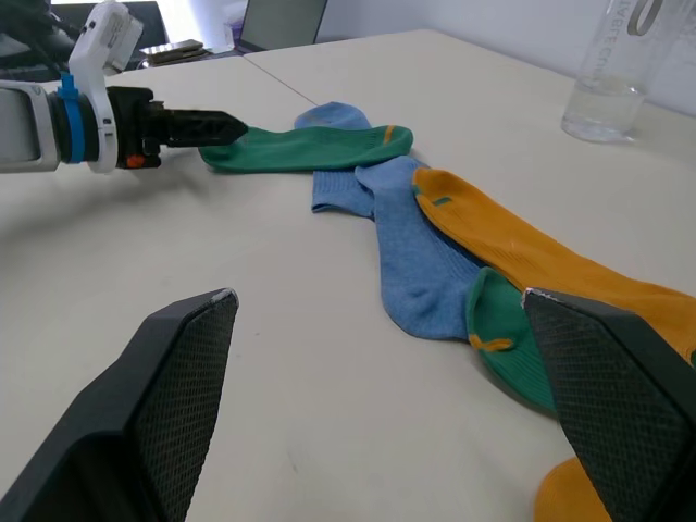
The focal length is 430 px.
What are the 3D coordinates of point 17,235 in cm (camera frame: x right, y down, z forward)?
(-23.7, -1.8, 30.3)

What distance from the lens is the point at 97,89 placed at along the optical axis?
30.2cm

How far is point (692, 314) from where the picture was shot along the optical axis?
23.3 cm

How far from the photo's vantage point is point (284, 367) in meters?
0.218

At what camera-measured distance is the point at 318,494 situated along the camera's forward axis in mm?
172

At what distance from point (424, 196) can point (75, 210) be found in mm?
270

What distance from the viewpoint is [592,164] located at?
1.330 feet

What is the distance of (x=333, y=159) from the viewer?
15.17 inches

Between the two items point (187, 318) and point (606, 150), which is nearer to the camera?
point (187, 318)

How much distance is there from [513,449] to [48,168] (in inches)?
13.53

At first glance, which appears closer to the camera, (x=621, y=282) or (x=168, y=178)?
(x=621, y=282)

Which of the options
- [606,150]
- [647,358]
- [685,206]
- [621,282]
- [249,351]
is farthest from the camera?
[606,150]

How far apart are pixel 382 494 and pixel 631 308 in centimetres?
17.9

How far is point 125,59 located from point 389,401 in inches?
12.33

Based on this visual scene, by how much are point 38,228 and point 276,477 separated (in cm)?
26.4

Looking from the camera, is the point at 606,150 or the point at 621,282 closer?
the point at 621,282

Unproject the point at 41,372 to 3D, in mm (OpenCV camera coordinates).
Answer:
(-156, 58, 215)

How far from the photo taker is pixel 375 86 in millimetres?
548

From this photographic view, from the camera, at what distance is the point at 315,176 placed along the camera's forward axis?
0.366m

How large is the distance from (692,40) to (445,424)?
1.873 feet

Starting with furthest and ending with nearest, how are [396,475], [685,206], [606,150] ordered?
1. [606,150]
2. [685,206]
3. [396,475]

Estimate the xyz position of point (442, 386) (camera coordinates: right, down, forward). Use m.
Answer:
(0.048, 0.064, 0.214)

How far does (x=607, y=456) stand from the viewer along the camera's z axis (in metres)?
0.072
